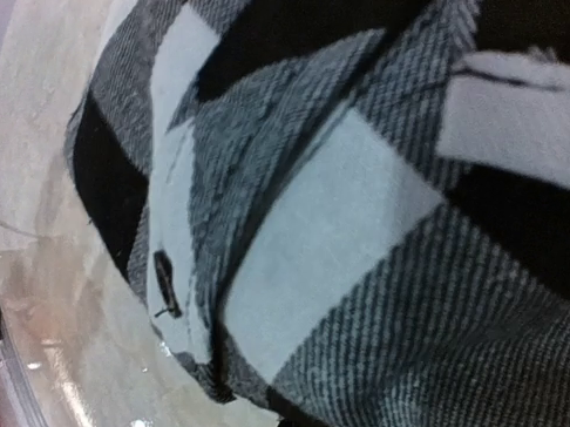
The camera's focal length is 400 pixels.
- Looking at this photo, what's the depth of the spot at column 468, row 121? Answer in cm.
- 4 centimetres
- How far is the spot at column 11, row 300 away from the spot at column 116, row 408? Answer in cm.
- 24 centimetres
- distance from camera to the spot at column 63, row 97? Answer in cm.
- 22 centimetres
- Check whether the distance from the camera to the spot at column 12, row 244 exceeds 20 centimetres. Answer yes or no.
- yes
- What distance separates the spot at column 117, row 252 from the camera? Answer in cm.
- 10 centimetres
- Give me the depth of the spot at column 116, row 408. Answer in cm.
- 18 centimetres
